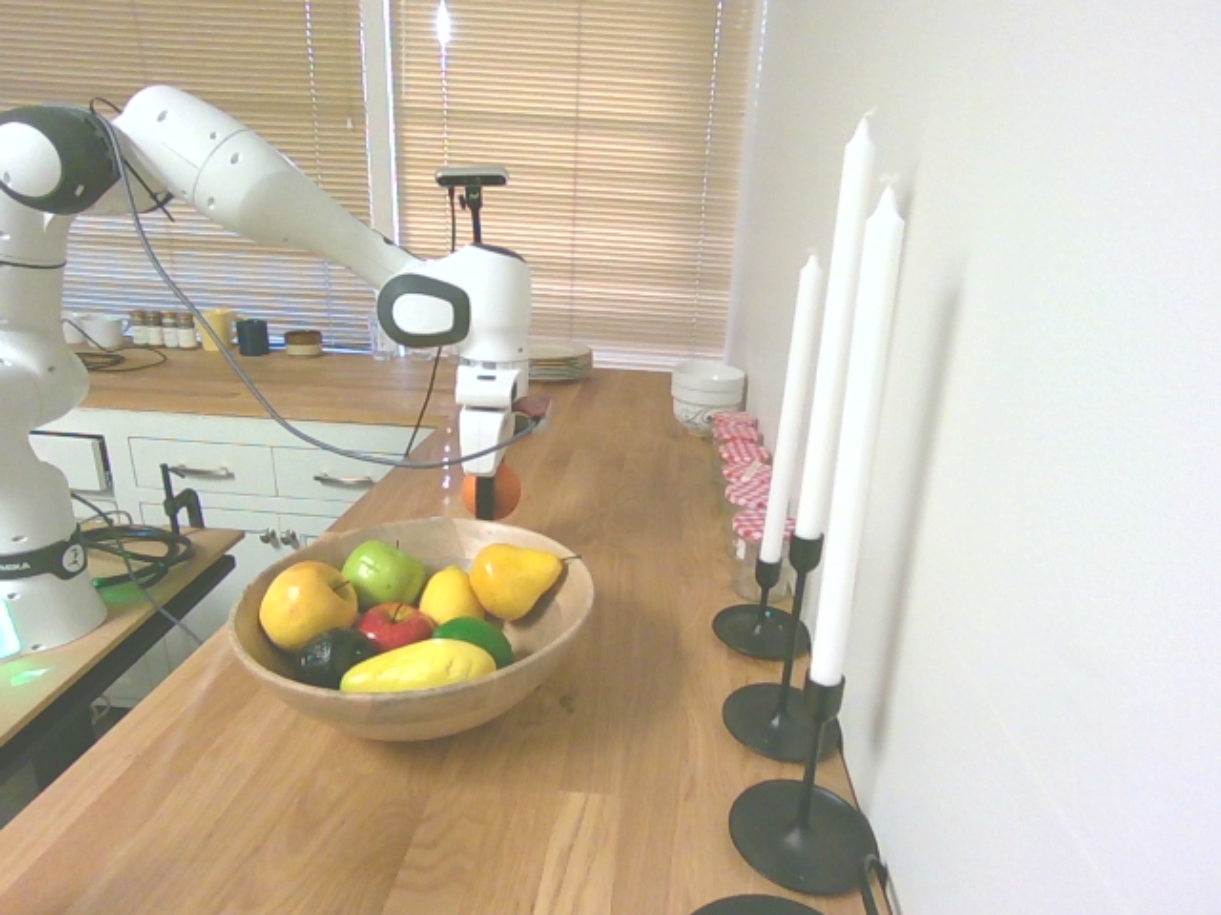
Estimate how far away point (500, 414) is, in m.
0.846
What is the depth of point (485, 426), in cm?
84.1
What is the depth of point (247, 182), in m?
0.799
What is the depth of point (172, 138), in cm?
78.2
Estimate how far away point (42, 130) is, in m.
0.736
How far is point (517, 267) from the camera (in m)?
0.858
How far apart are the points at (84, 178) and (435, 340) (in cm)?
38.1
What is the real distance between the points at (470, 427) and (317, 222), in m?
0.317
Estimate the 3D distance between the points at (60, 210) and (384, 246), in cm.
33.2
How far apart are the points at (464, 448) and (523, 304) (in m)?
0.183
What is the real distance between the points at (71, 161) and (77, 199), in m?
0.041
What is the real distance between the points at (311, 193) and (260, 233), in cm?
7.5
